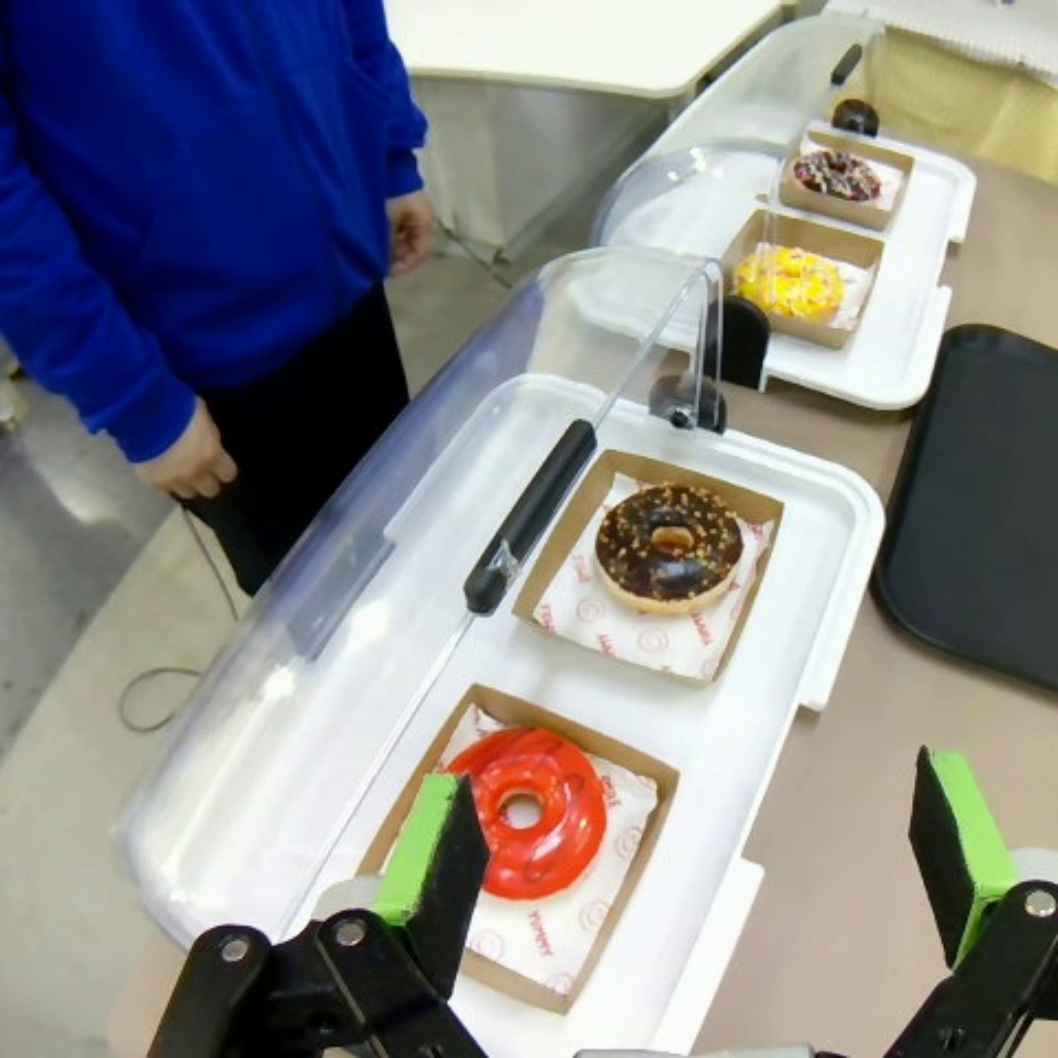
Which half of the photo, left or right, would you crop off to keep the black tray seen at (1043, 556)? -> left
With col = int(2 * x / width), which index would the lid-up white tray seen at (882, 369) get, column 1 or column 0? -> column 1
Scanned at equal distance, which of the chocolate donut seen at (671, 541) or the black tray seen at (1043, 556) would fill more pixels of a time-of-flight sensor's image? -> the black tray
